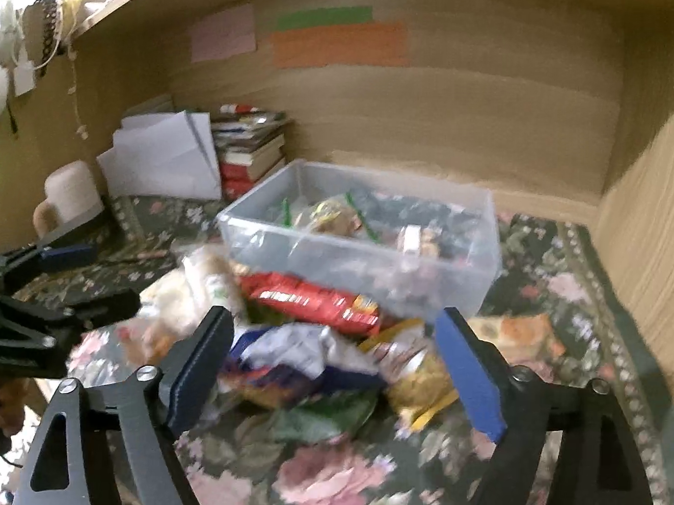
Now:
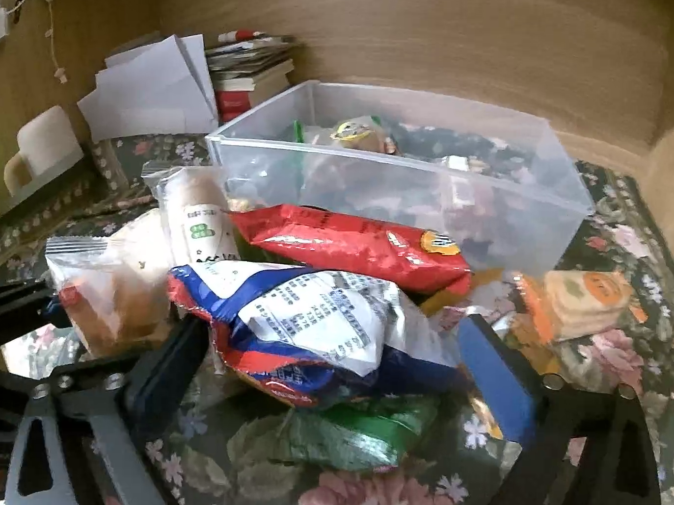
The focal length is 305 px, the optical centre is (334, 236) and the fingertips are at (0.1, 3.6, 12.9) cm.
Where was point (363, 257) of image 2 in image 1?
[318, 311]
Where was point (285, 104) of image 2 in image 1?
[277, 183]
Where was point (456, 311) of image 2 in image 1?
[385, 346]
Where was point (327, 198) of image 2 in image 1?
[307, 264]
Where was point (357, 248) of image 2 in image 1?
[315, 306]
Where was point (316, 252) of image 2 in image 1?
[290, 306]
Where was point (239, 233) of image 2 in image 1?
[242, 292]
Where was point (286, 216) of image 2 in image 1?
[274, 280]
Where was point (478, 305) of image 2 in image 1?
[399, 342]
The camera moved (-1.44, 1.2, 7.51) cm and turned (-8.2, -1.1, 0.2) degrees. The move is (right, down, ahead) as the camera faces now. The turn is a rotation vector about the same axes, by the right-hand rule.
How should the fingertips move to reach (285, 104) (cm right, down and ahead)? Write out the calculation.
Match in image 1: (277, 183)
Lens distortion: too large to triangulate
Estimated depth ≈ 26.7 cm
Right of the camera ≈ -4.7 cm
Down from the camera ≈ -12.5 cm
From the fingertips = (right, down, depth) - fingertips = (-4.7, -12.5, 26.7) - (0.1, 3.6, 12.9) = (-4.8, -16.1, 13.8) cm
Would closing now pinch that exact spot? no
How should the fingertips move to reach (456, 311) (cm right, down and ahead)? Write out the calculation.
Match in image 1: (385, 346)
Lens distortion: small
Without the rotation = (385, 346) rotated by (8.2, 1.1, -0.2) degrees = (389, 299)
Shift in x = 389 - 456 = -67 px
Pixels from centre = 389 - 334 = 55 px
Depth = (focal length · move right - pixels from centre · move ahead) / shift = (305 · (-1.44) - 55 · 7.51) / (-67) = (-439.2 - 413.05) / (-67) = -852.25 / (-67) = 12.7 cm
Right of the camera ≈ 5.5 cm
Down from the camera ≈ 3.4 cm
From the fingertips = (right, down, depth) - fingertips = (5.5, 3.4, 12.7) - (0.1, 3.6, 12.9) = (5.4, -0.2, -0.2) cm
Would closing now pinch that exact spot? no
